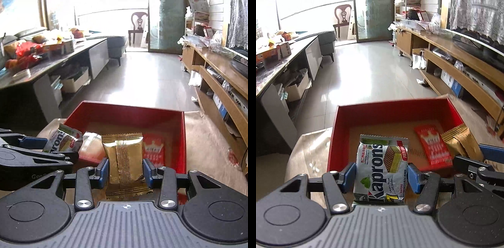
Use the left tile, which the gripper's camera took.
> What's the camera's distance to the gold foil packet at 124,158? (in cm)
13.0
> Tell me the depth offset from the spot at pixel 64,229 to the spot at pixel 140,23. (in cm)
271.4
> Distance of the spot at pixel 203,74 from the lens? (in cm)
70.9
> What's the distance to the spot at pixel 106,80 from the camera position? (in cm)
130.0
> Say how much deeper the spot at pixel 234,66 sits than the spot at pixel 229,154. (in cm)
25.8
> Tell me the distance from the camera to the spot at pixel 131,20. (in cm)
273.4
